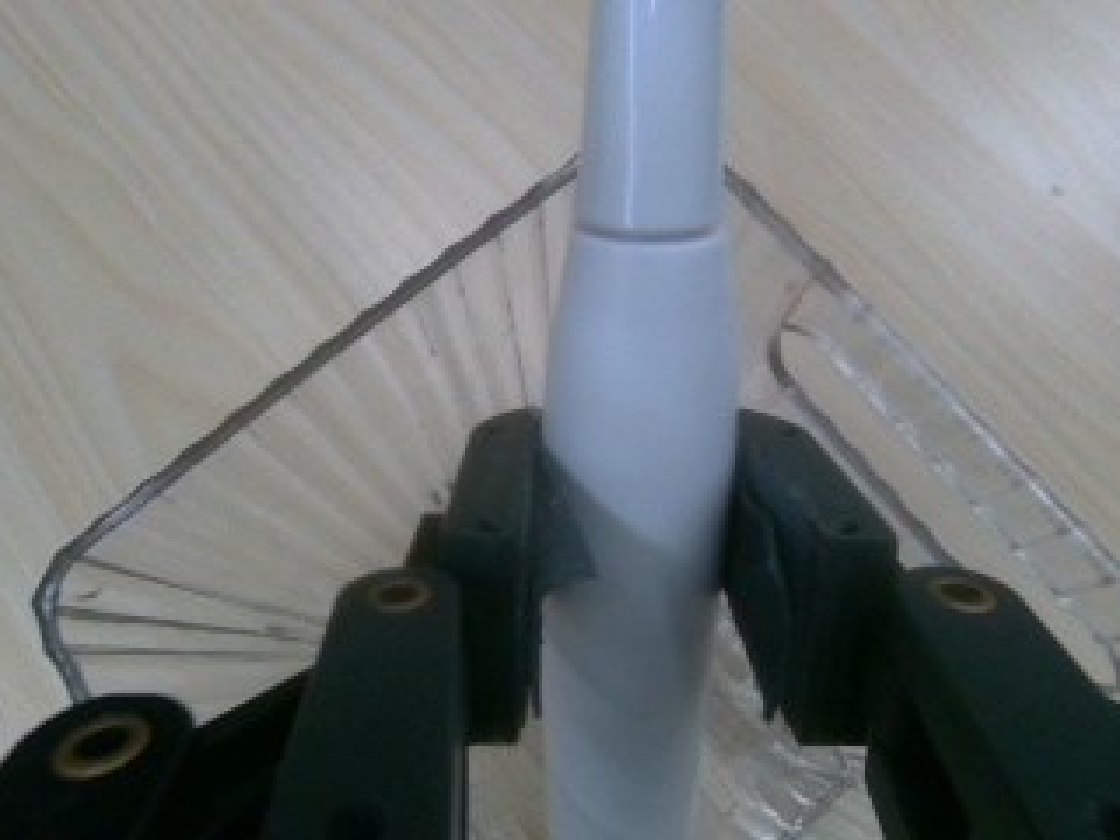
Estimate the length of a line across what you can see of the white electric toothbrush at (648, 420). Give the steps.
Physical size ≈ 2.2 cm
Endpoints: (544, 420), (736, 420)
Size in the image = 736 − 544 = 192 px
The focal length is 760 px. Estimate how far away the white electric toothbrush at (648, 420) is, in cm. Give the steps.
Distance = focal length × physical size / size in the image = 760 × 2.2 / 192 = 8.7 cm
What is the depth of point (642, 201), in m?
0.075
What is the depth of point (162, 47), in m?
0.233
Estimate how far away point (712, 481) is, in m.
0.087
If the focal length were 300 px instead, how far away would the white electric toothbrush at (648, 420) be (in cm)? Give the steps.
Distance = focal length × physical size / size in the image = 300 × 2.2 / 192 = 3.4 cm
